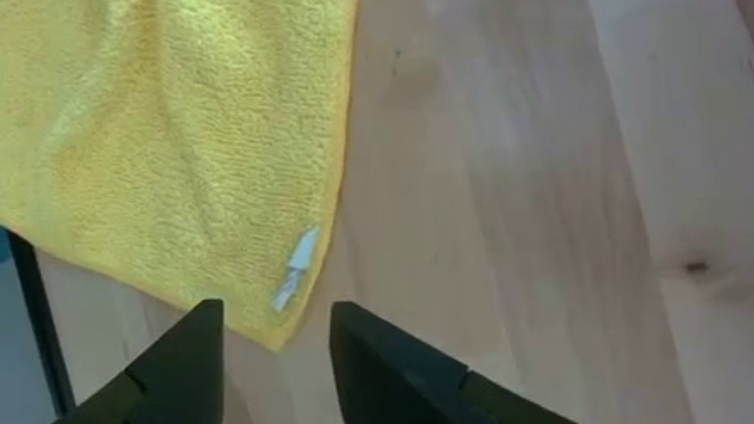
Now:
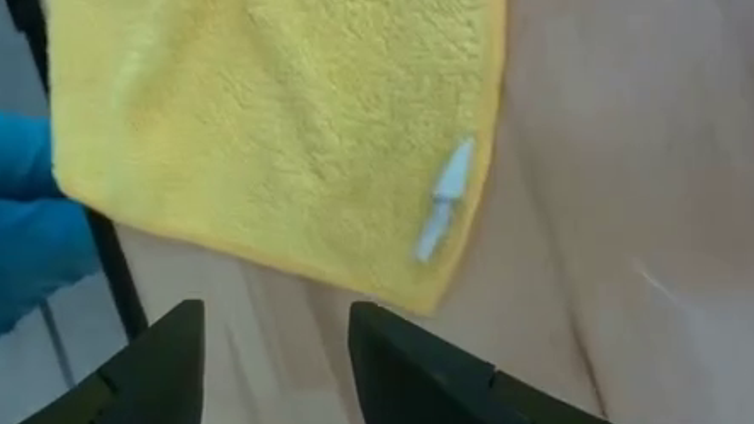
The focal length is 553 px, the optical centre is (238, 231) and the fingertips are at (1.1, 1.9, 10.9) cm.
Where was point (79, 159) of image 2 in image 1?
[6, 189]
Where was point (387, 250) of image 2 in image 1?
[253, 300]
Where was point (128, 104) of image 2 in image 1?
[56, 156]
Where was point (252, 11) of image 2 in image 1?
[166, 102]
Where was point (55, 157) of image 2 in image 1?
out of view
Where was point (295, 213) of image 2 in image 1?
[186, 262]
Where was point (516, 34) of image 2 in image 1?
[351, 160]
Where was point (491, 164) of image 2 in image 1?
[328, 248]
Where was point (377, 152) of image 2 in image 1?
[252, 226]
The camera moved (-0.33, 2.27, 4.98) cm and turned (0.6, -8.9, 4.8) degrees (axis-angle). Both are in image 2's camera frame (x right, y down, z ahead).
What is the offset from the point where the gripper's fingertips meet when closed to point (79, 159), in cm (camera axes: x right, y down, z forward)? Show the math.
Same point in image 1: (6, 189)
Lens distortion: small
Without the rotation = (6, 189) rotated by (-0.6, 8.9, -4.8) degrees = (99, 212)
Shift in y = 212 - 159 = 53 px
Pixels from centre = 212 - 231 = -19 px
Depth = (focal length × move down - pixels from centre × move ahead) / shift = (553 × 2.27 - (-19) × 4.98) / 53 = (1255.31 - (-94.62)) / 53 = 1349.93 / 53 = 25.5 cm
Right of the camera = (x - centre x) × depth / focal length = (79 - 238) × 25.5 / 553 = -7.3 cm
Down from the camera = (y - centre y) × depth / focal length = (159 - 231) × 25.5 / 553 = -3.3 cm
Offset = (right, down, depth) - fingertips = (-7.3, -3.3, 25.5) - (1.1, 1.9, 10.9) = (-8.4, -5.2, 14.6) cm
Would closing now pinch that exact spot? no
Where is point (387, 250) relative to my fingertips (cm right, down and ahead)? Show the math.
Same point in image 1: (253, 300)
Lens distortion: small
Without the rotation = (253, 300) rotated by (-0.6, 8.9, -4.8) degrees = (346, 302)
Shift in y = 302 - 250 = 52 px
Pixels from centre = 302 - 231 = 71 px
Depth = (focal length × move down - pixels from centre × move ahead) / shift = (553 × 2.27 - 71 × 4.98) / 52 = (1255.31 - 353.58) / 52 = 901.73 / 52 = 17.3 cm
Right of the camera = (x - centre x) × depth / focal length = (387 - 238) × 17.3 / 553 = 4.7 cm
Down from the camera = (y - centre y) × depth / focal length = (250 - 231) × 17.3 / 553 = 0.6 cm
Offset = (right, down, depth) - fingertips = (4.7, 0.6, 17.3) - (1.1, 1.9, 10.9) = (3.6, -1.3, 6.4) cm
Would closing now pinch that exact spot? no
